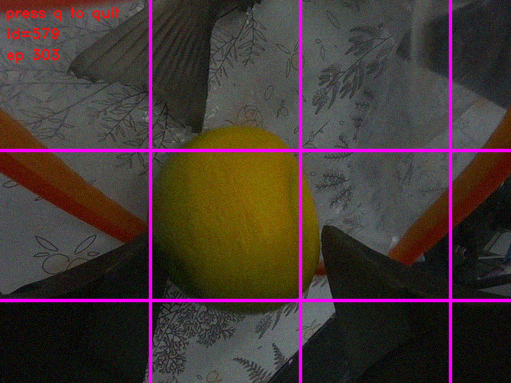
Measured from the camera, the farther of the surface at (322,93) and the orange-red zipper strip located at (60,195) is the surface at (322,93).
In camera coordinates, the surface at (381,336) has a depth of 8.4 cm.
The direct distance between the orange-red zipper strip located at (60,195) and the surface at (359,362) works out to 12.4 cm.
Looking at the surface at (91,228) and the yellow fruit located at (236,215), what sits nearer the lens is the yellow fruit located at (236,215).
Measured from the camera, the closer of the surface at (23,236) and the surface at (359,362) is the surface at (359,362).
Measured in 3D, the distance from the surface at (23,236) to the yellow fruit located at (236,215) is 8.8 cm.
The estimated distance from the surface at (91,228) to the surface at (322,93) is 14.3 cm.
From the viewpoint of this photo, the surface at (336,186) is 20.4 cm away.
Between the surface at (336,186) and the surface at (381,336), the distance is 12.9 cm.
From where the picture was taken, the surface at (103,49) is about 12.4 cm away.
